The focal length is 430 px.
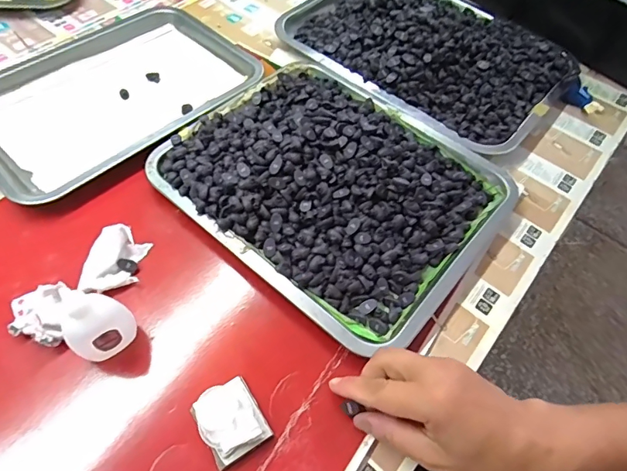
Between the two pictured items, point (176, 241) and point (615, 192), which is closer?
point (176, 241)

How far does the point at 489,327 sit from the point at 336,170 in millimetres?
200

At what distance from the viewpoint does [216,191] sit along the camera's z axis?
398mm

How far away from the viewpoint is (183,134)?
1.481 feet

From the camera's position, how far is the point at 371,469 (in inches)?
12.36

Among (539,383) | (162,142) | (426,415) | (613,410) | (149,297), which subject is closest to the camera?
(426,415)

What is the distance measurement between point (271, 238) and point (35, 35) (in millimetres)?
466

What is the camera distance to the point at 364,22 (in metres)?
0.55

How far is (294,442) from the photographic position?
0.32 m

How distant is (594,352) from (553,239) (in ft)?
2.76

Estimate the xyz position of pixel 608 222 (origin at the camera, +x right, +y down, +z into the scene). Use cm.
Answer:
(88.0, -3.8, 128.6)

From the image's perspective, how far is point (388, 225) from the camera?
40.5 centimetres

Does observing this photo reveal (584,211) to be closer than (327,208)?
No

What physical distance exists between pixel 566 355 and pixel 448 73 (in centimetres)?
88.0

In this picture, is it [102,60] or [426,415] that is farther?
[102,60]

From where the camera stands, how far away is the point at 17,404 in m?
0.33

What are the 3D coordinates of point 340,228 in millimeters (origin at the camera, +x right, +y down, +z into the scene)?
(25, -6, 401)

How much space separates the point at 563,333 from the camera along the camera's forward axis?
111.4 cm

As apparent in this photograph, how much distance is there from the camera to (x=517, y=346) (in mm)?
1098

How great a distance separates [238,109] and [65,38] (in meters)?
0.29

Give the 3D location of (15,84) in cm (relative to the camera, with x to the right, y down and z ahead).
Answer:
(-35.4, -17.8, 51.1)

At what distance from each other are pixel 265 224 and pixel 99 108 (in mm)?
268

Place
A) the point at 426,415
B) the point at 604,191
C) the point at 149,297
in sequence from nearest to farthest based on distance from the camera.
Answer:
the point at 426,415, the point at 149,297, the point at 604,191
